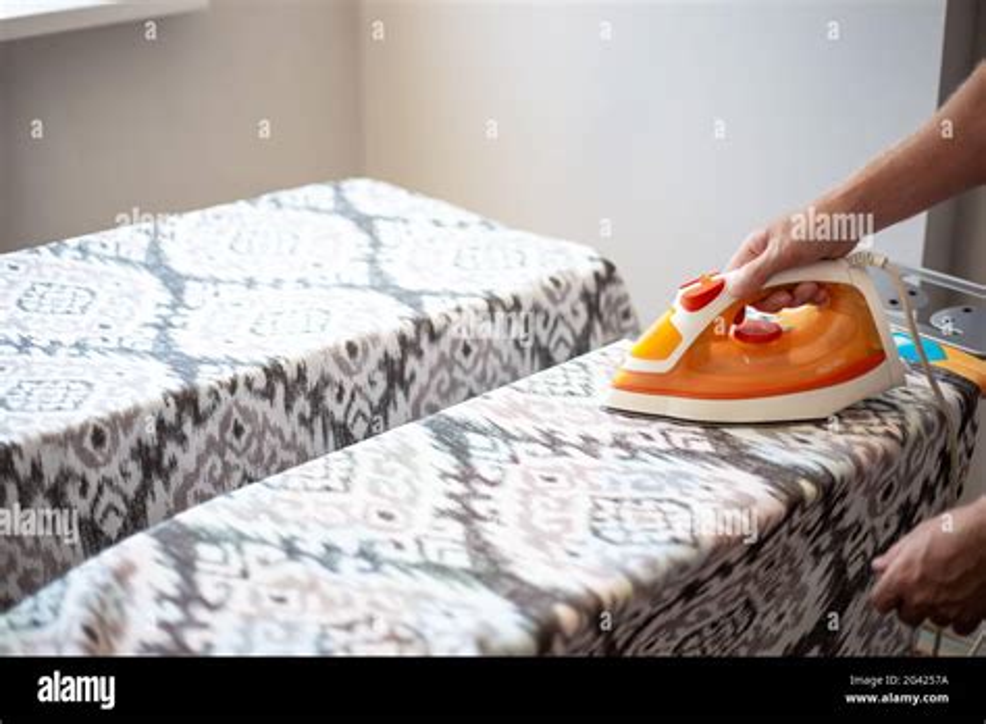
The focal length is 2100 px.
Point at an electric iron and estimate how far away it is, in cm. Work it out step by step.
Location: (762, 352)
Edge pixels: (612, 381), (889, 333)
Apparent size = sqrt((889 - 612)^2 + (381 - 333)^2) = 281 px
Actual size: about 26.0 cm
Depth = focal length * actual size / apparent size = 2100 * 26.0 / 281 = 194.3 cm
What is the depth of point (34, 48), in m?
2.864
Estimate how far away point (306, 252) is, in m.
2.434
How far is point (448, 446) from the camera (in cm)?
189.4
